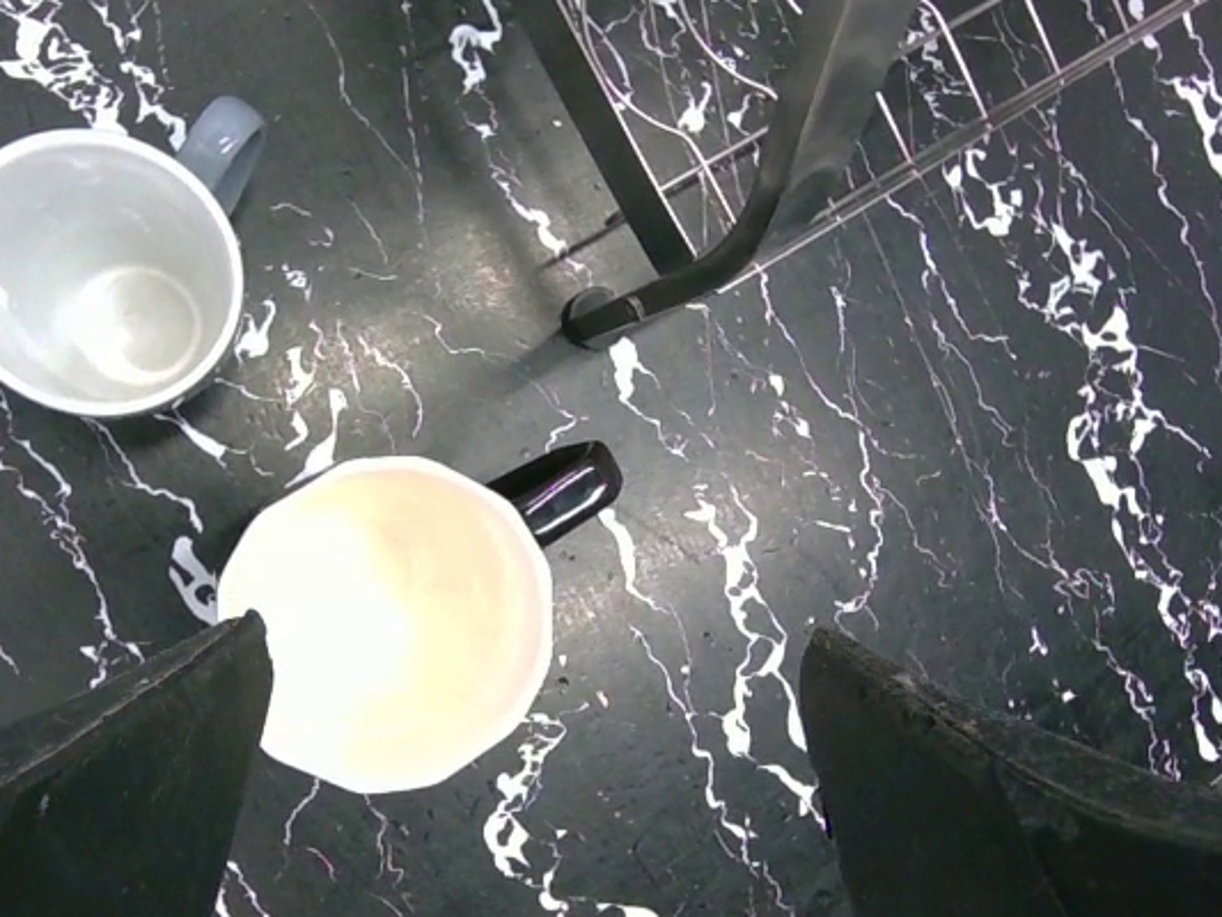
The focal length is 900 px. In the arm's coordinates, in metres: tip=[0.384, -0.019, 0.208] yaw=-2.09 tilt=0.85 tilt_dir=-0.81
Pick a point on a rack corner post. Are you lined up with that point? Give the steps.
Rack corner post: pixel (741, 230)
Spot straight below the gripper: (378, 552)
Gap right in the picture ~ 0.066 m
Gap up in the picture ~ 0.086 m
Picture right, in the arm's axes = (cos(yaw), sin(yaw)) = (cos(-2.09), sin(-2.09)) = (-0.496, -0.868)
Picture up, in the arm's axes = (-sin(yaw), cos(yaw)) = (0.868, -0.496)
Move = gap right * picture right + gap up * picture up = 0.066 * (-0.496, -0.868) + 0.086 * (0.868, -0.496) = (0.042, -0.100) m
Goal = tip + move = (0.384, -0.019) + (0.042, -0.100) = (0.426, -0.119) m
Distance to move = sqrt(0.042**2 + (-0.100)**2) = 0.108 m
Lined up (within 0.02 m)? 0.108 >= 0.02, so no
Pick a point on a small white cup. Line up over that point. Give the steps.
Small white cup: pixel (88, 269)
Spot straight below the gripper: (378, 552)
Gap right in the picture ~ -0.092 m
Gap up in the picture ~ 0.093 m
Picture right, in the arm's axes = (cos(yaw), sin(yaw)) = (cos(-2.09), sin(-2.09)) = (-0.496, -0.868)
Picture up, in the arm's axes = (-sin(yaw), cos(yaw)) = (0.868, -0.496)
Move = gap right * picture right + gap up * picture up = -0.092 * (-0.496, -0.868) + 0.093 * (0.868, -0.496) = (0.126, 0.034) m
Goal = tip + move = (0.384, -0.019) + (0.126, 0.034) = (0.510, 0.015) m
Distance to move = sqrt(0.126**2 + 0.034**2) = 0.131 m
Already lined up (within 0.02 m)? 0.131 >= 0.02, so no
